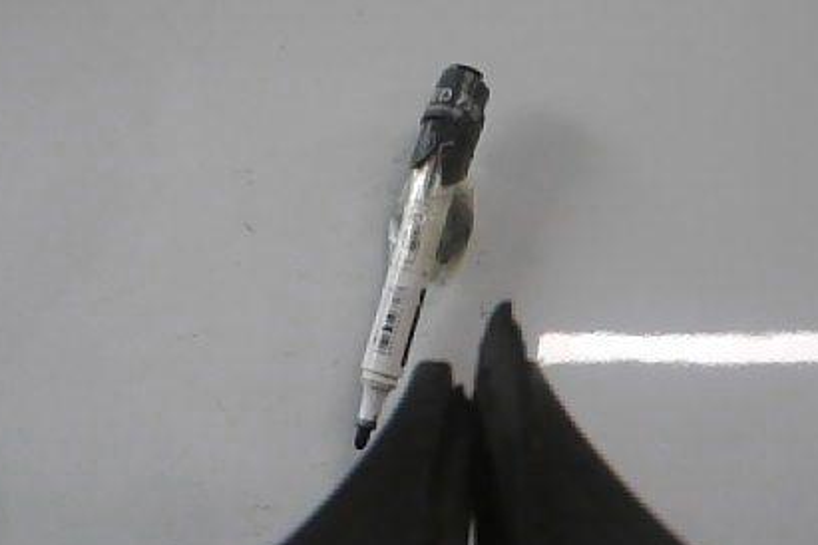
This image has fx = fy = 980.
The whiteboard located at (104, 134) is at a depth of 37.4 cm.
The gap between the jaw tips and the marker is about 22.6 cm.
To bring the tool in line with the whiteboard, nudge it left.
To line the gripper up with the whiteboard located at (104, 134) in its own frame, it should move 13.9 cm to the left and 3.1 cm down.
